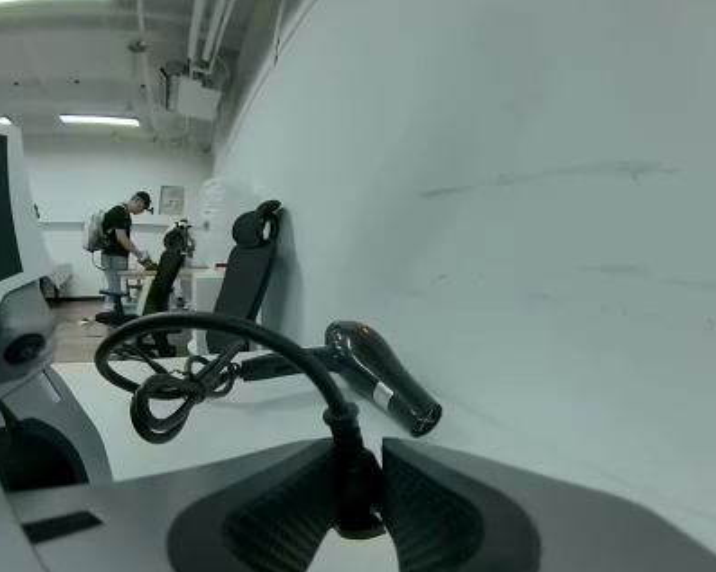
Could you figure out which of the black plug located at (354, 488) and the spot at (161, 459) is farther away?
the spot at (161, 459)
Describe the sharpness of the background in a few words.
Somewhat blurry and low in detail.
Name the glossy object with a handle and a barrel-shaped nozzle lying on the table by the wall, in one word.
Hairdryer
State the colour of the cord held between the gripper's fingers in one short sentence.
The cord is black.
